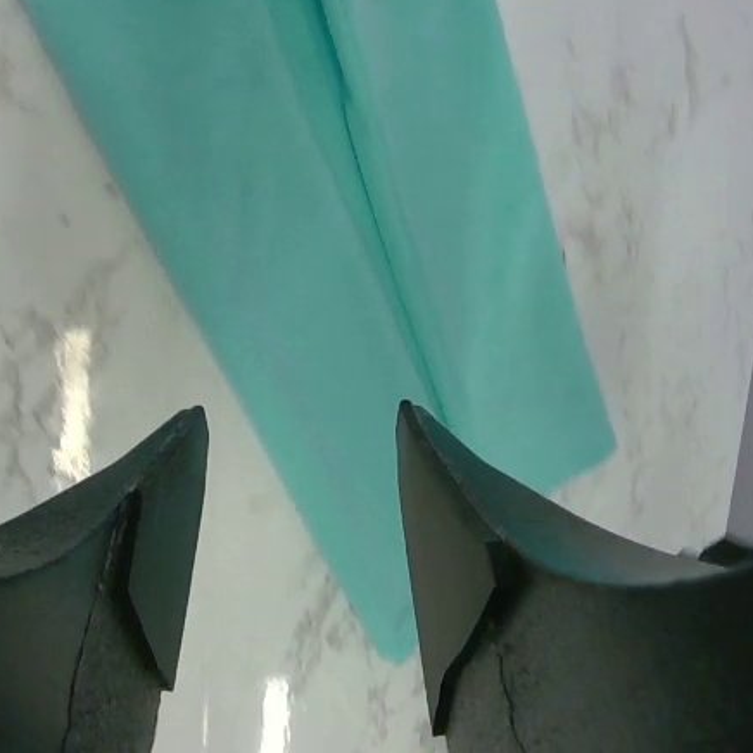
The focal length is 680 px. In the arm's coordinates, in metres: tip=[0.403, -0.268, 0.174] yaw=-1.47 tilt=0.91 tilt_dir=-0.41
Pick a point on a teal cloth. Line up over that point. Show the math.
Teal cloth: pixel (297, 95)
Spot straight below the gripper: (98, 348)
Error right in the image ~ 0.092 m
Error up in the image ~ 0.111 m
Image right, in the arm's axes = (cos(yaw), sin(yaw)) = (cos(-1.47), sin(-1.47)) = (0.101, -0.995)
Image up, in the arm's axes = (-sin(yaw), cos(yaw)) = (0.995, 0.101)
Move = error right * image right + error up * image up = 0.092 * (0.101, -0.995) + 0.111 * (0.995, 0.101) = (0.120, -0.080) m
Goal = tip + move = (0.403, -0.268) + (0.120, -0.080) = (0.523, -0.348) m
Distance to move = sqrt(0.120**2 + (-0.080)**2) = 0.144 m
Lined up to begin with (within 0.02 m)? 0.144 >= 0.02, so no
